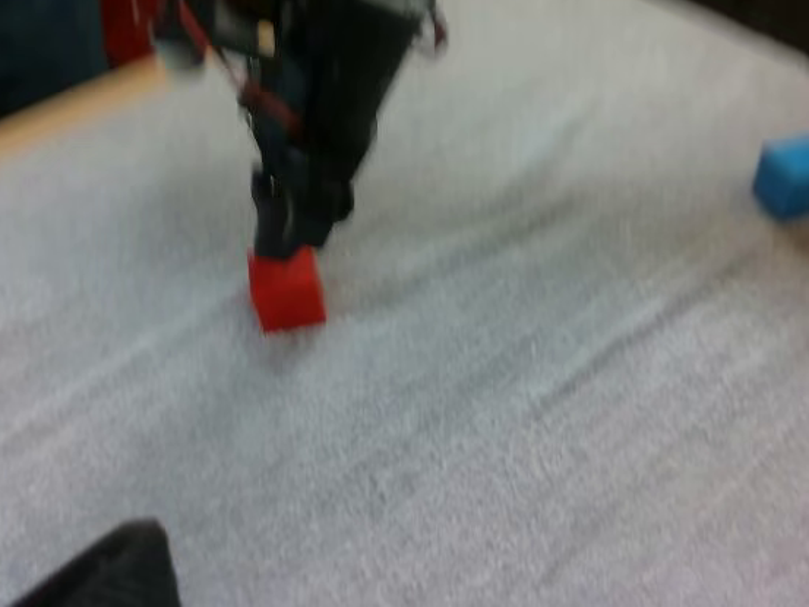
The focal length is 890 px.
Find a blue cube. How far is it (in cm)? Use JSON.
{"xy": [798, 174], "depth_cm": 57.6}
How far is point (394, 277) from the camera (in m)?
0.58
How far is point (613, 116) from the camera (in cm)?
68.8
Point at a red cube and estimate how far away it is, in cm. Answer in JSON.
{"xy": [287, 294], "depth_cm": 50.6}
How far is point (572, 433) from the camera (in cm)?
48.8
